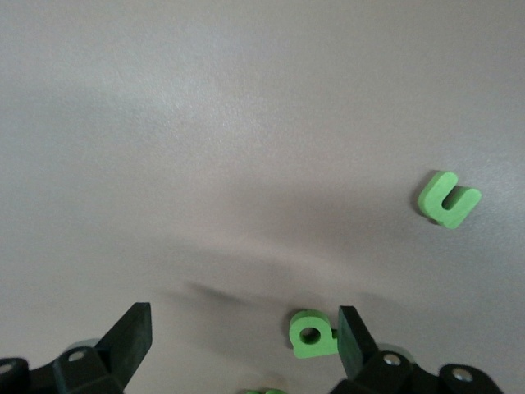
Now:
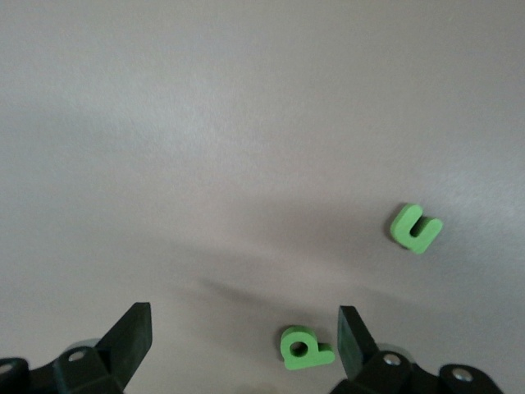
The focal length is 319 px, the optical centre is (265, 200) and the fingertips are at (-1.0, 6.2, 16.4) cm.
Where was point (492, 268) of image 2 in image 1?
out of view
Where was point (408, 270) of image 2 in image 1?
[437, 249]
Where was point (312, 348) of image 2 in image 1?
[326, 335]
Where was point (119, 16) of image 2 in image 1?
out of view
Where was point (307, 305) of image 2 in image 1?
[319, 287]
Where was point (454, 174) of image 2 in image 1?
[497, 136]
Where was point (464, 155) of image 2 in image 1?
[510, 113]
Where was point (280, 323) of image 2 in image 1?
[289, 308]
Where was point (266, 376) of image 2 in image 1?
[272, 364]
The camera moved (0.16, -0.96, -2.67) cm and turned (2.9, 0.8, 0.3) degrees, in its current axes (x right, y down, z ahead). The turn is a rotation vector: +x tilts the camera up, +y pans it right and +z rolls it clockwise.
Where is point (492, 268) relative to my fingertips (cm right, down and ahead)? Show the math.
In image 1: out of view, so can't triangulate
Depth by eye: about 19.5 cm
Right of the camera: about 14.1 cm
Down from the camera: about 4.2 cm
Offset = (right, down, depth) - fingertips = (14.1, 4.2, 19.5) - (-1.0, 6.2, 16.4) = (15.1, -2.0, 3.1) cm
Between the fingers? no
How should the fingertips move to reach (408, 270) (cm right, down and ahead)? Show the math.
In image 1: (437, 249)
Lens distortion: small
Corrected for the turn = (437, 249) rotated by (-2.9, -0.8, -0.3) degrees = (433, 264)
Parallax in x = 433 - 408 = 25 px
Pixels from centre = 433 - 265 = 168 px
Depth = (focal length * move right - pixels from centre * move ahead) / parallax = (319 * 0.16 - 168 * (-2.67)) / 25 = (51.04 - (-448.56)) / 25 = 499.6 / 25 = 20.0 cm
Right of the camera = (x - centre x) * depth / focal length = (408 - 265) * 20.0 / 319 = 9.0 cm
Down from the camera = (y - centre y) * depth / focal length = (270 - 200) * 20.0 / 319 = 4.4 cm
Offset = (right, down, depth) - fingertips = (9.0, 4.4, 20.0) - (-1.0, 6.2, 16.4) = (10.0, -1.8, 3.6) cm
Between the fingers? no
